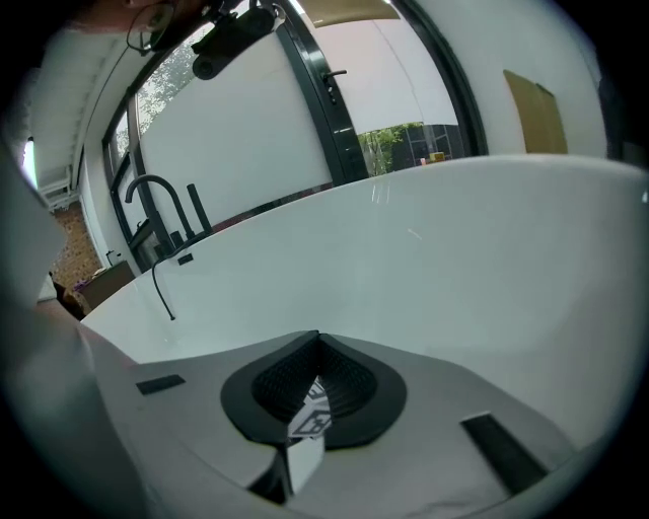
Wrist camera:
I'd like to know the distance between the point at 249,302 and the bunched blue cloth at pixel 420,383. No bunched blue cloth in this image
